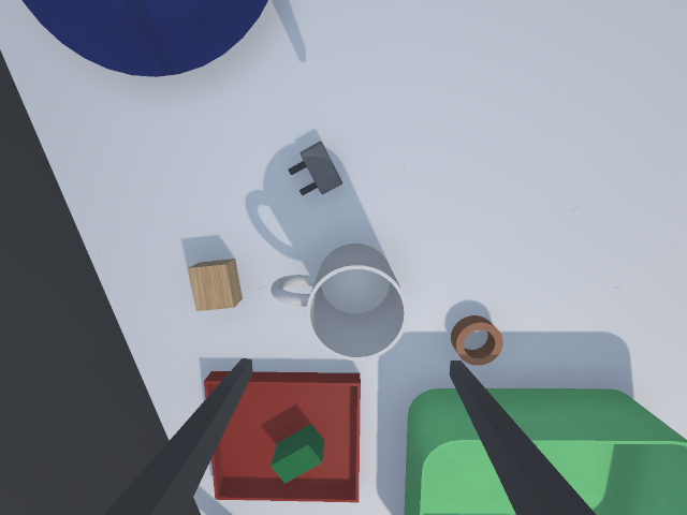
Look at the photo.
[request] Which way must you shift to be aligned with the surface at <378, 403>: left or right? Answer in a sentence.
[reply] To center on the surface at <378, 403>, the arm must translate right.
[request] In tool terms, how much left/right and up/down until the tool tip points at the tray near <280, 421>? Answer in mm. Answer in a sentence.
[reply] In the plane normal to the approach direction, the tool must move to align with the tray near <280, 421> by 80 mm to the left and 176 mm down.
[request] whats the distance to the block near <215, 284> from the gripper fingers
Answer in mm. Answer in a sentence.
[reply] Distance from the claw tips to the block near <215, 284> is estimated at 207 mm.
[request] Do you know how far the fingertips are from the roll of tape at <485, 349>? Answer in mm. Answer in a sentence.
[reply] The gap from the gripper tips to the roll of tape is around 242 mm.
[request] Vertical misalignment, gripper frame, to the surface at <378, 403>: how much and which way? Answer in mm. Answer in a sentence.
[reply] In the tool frame, the surface at <378, 403>'s up/down displacement from the approach line is 155 mm down.
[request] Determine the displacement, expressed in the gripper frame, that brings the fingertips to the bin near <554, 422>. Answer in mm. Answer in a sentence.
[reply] Your fingertips get to the bin near <554, 422> if you move the hand 196 mm to the right, 133 mm down and 131 mm forward.
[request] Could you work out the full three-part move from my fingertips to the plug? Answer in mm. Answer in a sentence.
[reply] In gripper coordinates, the offset from the fingertips to the plug is 31 mm to the left, 104 mm up and 170 mm forward.
